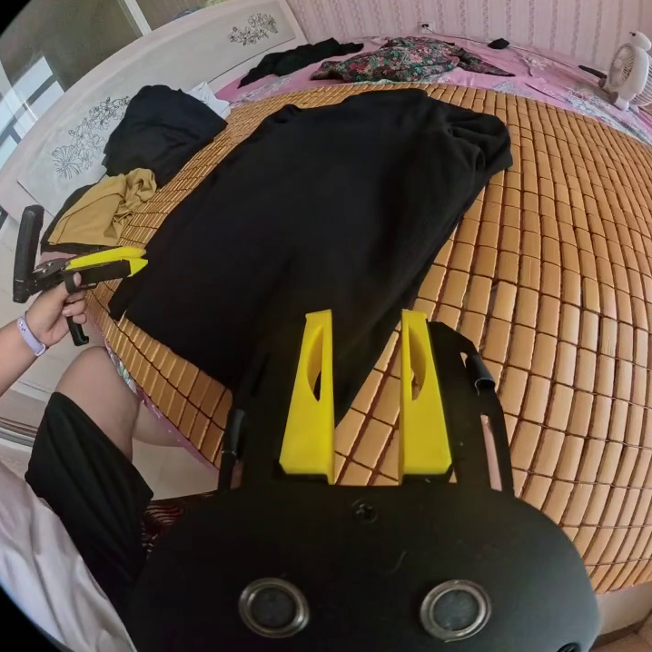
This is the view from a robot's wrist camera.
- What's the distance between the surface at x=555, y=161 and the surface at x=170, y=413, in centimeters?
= 59.5
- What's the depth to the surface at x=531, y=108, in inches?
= 10.4
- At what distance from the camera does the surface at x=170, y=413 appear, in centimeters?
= 25.5
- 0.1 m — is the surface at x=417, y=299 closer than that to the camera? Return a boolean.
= false
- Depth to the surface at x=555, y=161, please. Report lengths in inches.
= 8.3
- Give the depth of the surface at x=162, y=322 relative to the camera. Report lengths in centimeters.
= 29.9
